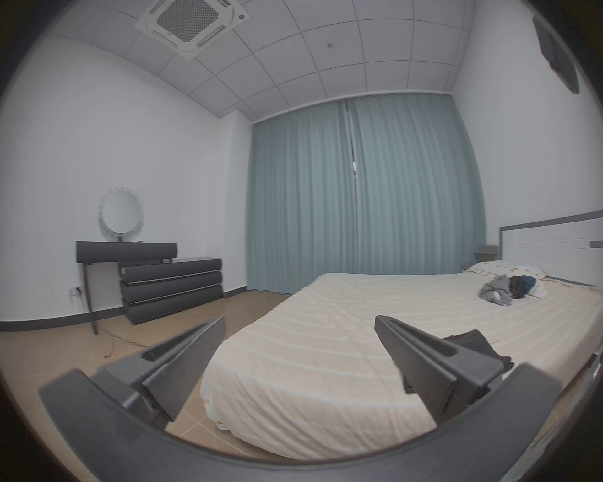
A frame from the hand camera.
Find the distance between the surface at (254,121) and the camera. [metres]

2.486 m

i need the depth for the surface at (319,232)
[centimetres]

203.6 cm

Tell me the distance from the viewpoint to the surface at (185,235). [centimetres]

188.8 cm

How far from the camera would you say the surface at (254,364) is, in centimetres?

34.7 cm

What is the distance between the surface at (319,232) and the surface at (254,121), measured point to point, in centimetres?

237.0 cm

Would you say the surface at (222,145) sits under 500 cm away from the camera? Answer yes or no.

yes

